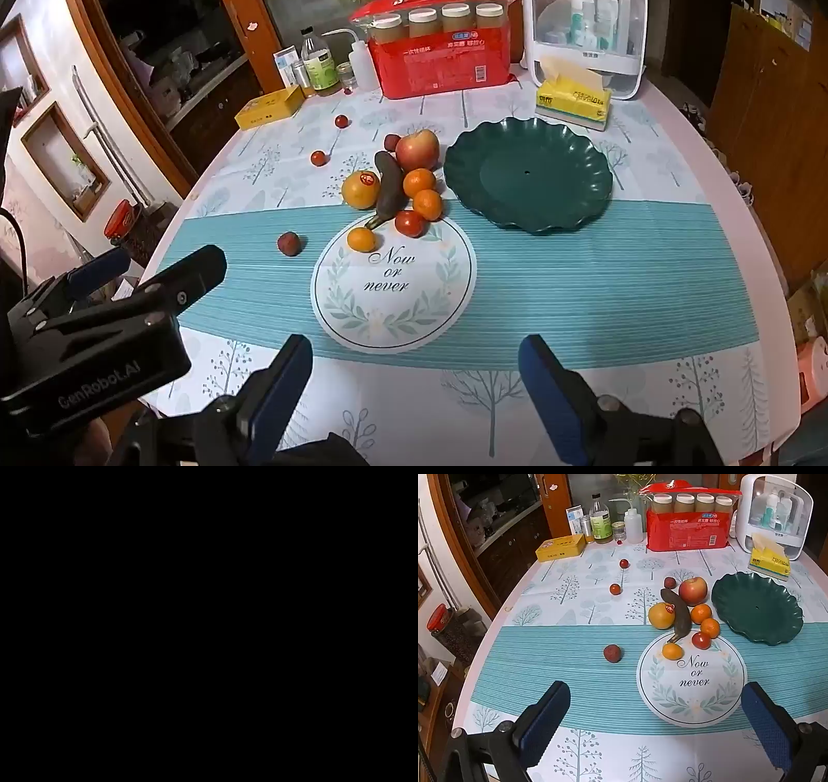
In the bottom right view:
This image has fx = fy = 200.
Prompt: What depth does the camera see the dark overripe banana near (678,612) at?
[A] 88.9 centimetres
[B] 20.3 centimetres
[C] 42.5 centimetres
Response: C

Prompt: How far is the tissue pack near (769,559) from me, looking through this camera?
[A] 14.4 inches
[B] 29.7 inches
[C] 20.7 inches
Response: C

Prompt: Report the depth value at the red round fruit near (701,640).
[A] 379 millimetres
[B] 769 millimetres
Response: A

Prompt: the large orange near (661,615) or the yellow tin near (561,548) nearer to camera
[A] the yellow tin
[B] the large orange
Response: B

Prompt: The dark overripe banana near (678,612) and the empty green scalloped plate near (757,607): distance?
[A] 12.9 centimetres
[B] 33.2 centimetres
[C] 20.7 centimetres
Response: C

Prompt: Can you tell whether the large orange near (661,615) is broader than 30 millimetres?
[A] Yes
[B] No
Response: A

